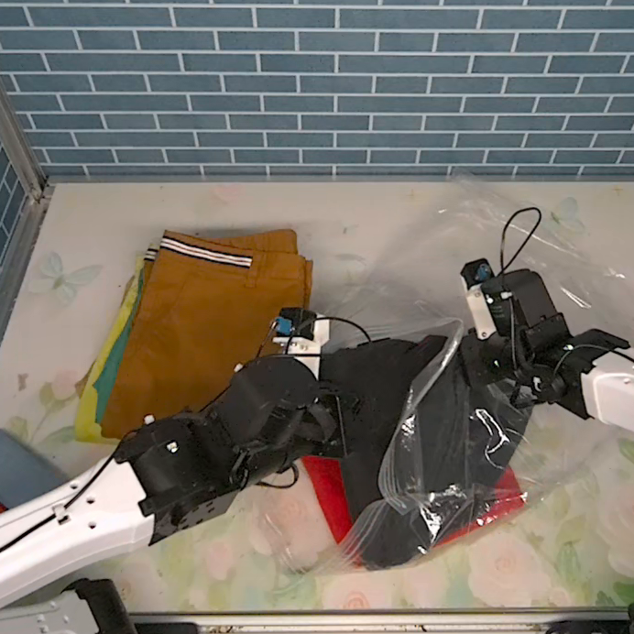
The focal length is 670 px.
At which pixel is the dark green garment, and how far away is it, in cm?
(103, 392), 87.7 cm
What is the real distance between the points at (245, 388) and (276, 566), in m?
0.390
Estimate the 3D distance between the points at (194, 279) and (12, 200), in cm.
48.1
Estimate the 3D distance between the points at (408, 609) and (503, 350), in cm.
32.8
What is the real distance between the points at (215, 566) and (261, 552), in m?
0.057
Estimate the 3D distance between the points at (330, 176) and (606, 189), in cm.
51.0
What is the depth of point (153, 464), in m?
0.535
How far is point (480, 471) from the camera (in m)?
0.843
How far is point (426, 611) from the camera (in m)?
0.799
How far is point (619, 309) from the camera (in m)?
1.065
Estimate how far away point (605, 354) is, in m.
0.634
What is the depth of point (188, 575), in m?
0.811
